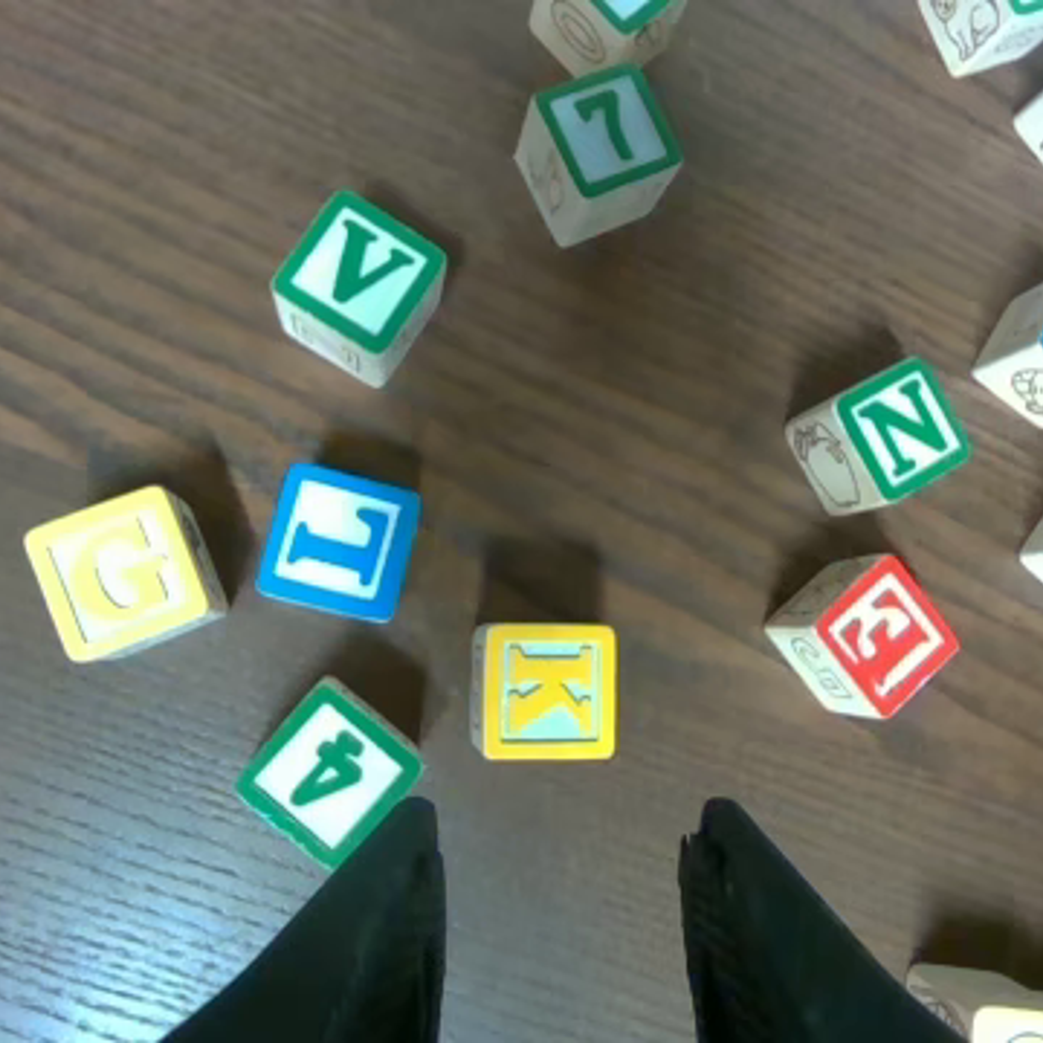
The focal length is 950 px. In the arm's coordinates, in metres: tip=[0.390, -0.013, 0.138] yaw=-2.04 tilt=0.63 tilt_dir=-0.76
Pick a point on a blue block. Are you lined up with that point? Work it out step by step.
Blue block: at (340, 537)
Going straight down, the gripper lands at: (431, 738)
Error right in the picture ≈ -0.024 m
Error up in the picture ≈ 0.046 m
Picture right, in the arm's axes = (cos(yaw), sin(yaw)) = (cos(-2.04), sin(-2.04)) = (-0.452, -0.892)
Picture up, in the arm's axes = (-sin(yaw), cos(yaw)) = (0.892, -0.452)
Move = error right × picture right + error up × picture up = -0.024 × (-0.452, -0.892) + 0.046 × (0.892, -0.452) = (0.052, 0.001) m
New position = tip + move = (0.390, -0.013) + (0.052, 0.001) = (0.442, -0.012) m
Distance to move = √(0.052² + 0.001²) = 0.052 m
Lined up (within 0.02 m)? 0.052 ≥ 0.02, so no
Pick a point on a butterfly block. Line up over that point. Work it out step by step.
Butterfly block: at (334, 769)
Going straight down, the gripper lands at: (431, 738)
Error right in the picture ≈ -0.024 m
Error up in the picture ≈ -0.004 m
Picture right, in the arm's axes = (cos(yaw), sin(yaw)) = (cos(-2.04), sin(-2.04)) = (-0.452, -0.892)
Picture up, in the arm's axes = (-sin(yaw), cos(yaw)) = (0.892, -0.452)
Move = error right × picture right + error up × picture up = -0.024 × (-0.452, -0.892) + (-0.004) × (0.892, -0.452) = (0.007, 0.023) m
New position = tip + move = (0.390, -0.013) + (0.007, 0.023) = (0.397, 0.010) m
Distance to move = √(0.007² + 0.023²) = 0.024 m
Lined up to begin with (within 0.02 m)? 0.024 ≥ 0.02, so no
